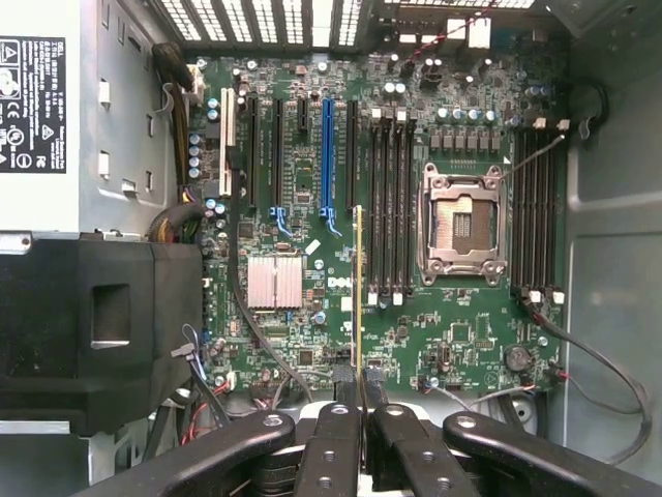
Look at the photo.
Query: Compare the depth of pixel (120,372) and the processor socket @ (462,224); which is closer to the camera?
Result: Pixel (120,372).
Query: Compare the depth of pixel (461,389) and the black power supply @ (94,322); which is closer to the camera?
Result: The black power supply @ (94,322).
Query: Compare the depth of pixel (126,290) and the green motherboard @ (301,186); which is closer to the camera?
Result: Pixel (126,290).
